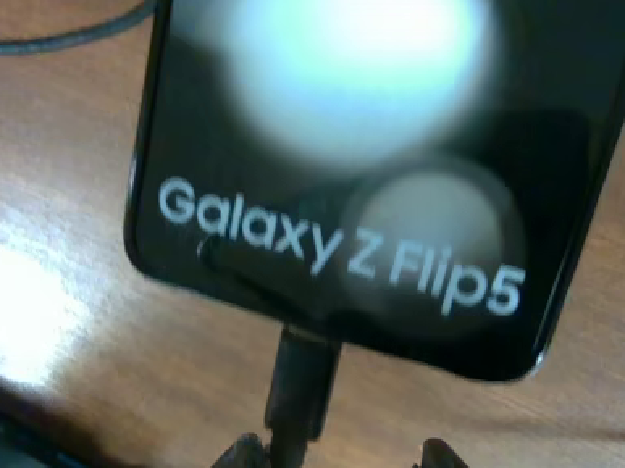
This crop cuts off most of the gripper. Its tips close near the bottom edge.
Prompt: Determine the lateral and vertical displacement of the end effector required to align it with the phone at (380, 123) in the gripper's frame.
Response: 0.2 inches right and 2.3 inches up

Prompt: what depth is the phone at (380, 123) at
Response: roughly 2.9 inches

